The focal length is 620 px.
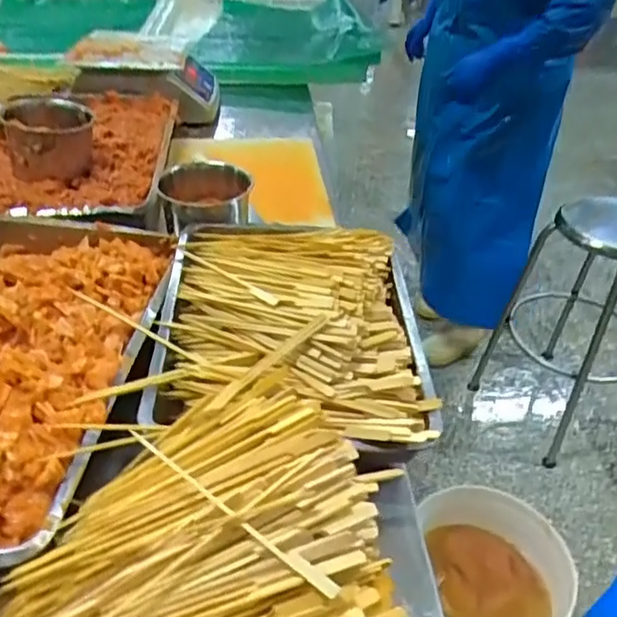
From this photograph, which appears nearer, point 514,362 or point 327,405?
point 327,405

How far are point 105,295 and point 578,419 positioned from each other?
1495mm

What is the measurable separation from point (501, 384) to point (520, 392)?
2.41 inches

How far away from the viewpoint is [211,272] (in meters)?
0.748

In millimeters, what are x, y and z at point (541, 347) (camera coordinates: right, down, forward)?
(780, 131, 2070)

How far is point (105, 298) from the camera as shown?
0.746 meters

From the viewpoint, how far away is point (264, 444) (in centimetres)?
51.4

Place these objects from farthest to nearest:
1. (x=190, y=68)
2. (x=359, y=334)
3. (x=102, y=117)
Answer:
(x=190, y=68) → (x=102, y=117) → (x=359, y=334)

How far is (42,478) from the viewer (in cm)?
51.2

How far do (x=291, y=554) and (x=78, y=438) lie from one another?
225 mm

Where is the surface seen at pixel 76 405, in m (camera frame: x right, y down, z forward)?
(-0.216, 0.090, 0.574)

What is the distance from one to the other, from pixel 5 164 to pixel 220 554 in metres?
0.933

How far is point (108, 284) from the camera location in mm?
758

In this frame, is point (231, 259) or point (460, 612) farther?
point (460, 612)

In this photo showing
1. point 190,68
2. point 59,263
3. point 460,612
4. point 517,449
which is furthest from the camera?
point 517,449

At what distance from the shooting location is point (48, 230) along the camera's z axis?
0.892 meters

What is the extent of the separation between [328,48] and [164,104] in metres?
1.012

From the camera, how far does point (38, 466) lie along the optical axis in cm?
51.8

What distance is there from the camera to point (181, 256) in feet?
2.621

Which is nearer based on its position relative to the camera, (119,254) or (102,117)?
(119,254)

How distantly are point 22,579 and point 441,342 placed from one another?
1619mm

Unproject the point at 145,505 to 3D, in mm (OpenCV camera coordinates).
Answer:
(-129, 155, 486)

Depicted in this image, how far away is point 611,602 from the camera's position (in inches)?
14.86
